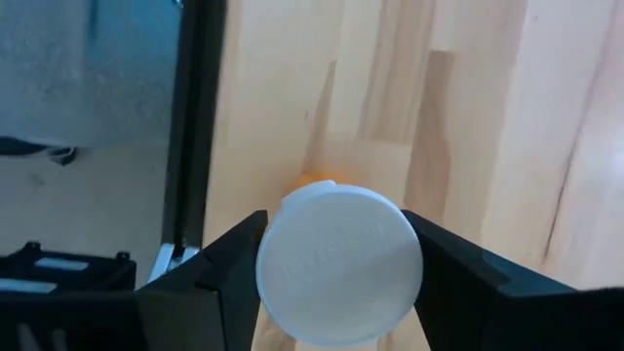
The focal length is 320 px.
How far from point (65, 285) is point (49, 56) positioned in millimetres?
217

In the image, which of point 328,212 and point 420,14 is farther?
point 420,14

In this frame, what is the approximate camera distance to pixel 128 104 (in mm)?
332

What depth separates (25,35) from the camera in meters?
0.29

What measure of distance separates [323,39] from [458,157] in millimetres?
90

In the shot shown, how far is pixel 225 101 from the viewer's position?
0.507 ft

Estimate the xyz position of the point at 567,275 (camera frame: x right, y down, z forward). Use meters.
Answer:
(0.142, 0.055, 0.173)

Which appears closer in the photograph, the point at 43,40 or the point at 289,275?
the point at 289,275

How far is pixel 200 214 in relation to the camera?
16.2cm

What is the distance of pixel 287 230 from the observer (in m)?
0.08

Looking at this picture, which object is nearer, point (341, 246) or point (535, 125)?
point (341, 246)

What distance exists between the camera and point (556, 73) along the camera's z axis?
0.513ft

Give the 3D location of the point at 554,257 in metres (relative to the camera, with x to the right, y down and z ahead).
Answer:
(0.134, 0.045, 0.172)

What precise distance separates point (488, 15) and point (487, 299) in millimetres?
142

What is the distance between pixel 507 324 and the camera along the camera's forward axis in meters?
0.06

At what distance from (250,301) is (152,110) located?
0.32 metres

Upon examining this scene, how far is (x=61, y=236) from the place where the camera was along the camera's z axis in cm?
87.3

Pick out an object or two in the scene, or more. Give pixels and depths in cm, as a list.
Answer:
- orange bottle [339,263]: 8.0 cm
